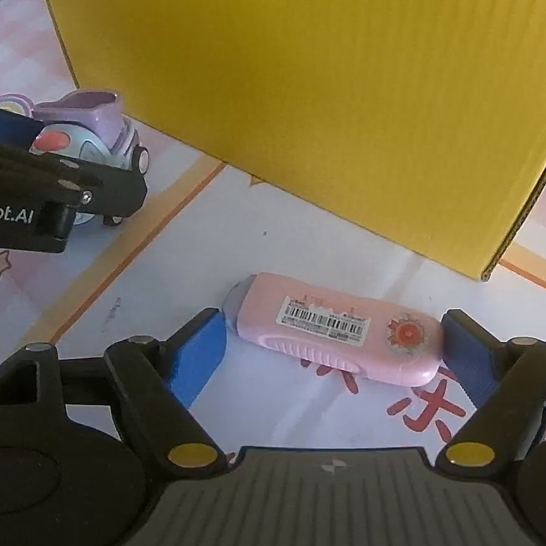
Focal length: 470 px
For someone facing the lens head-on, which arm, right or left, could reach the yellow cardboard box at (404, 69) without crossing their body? left
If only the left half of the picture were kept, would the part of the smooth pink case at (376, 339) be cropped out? yes
